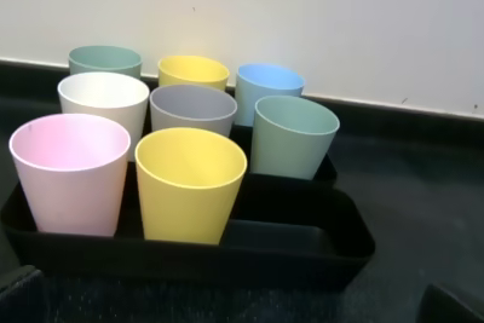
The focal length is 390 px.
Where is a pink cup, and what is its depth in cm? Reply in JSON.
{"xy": [70, 171], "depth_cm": 23.1}
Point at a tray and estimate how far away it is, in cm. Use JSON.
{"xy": [293, 255], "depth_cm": 26.7}
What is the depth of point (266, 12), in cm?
47.1
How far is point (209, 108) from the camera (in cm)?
38.4
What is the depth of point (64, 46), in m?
0.49
